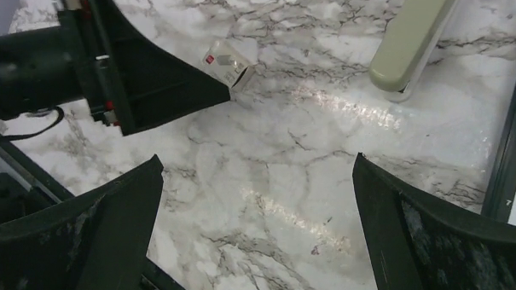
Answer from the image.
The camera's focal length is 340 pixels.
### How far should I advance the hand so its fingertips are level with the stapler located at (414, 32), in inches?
4.7

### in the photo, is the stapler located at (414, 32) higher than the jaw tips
yes

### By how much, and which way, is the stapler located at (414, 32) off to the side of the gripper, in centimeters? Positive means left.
-10.8

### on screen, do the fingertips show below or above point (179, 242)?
above

